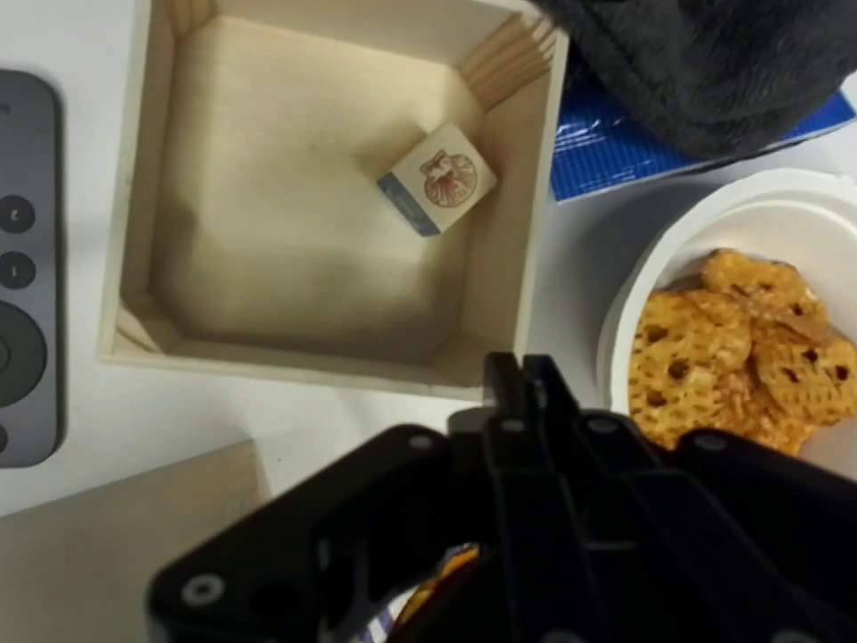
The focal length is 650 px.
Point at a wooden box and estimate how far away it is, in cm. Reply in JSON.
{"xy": [278, 279], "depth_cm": 25.5}
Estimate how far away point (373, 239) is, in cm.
26.3
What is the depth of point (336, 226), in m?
0.259
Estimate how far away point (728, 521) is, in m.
0.093
